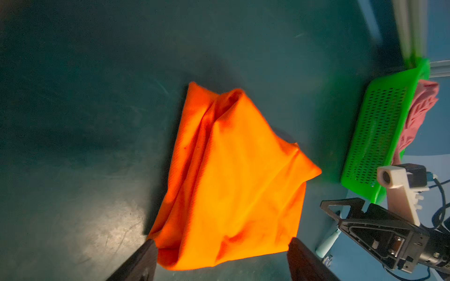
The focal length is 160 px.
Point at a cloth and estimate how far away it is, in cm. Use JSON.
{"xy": [230, 210], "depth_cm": 19.0}
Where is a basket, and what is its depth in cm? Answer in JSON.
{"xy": [389, 93], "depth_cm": 40.1}
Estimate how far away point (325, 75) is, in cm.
31.1
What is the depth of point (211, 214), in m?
0.168
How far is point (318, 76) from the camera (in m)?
0.296
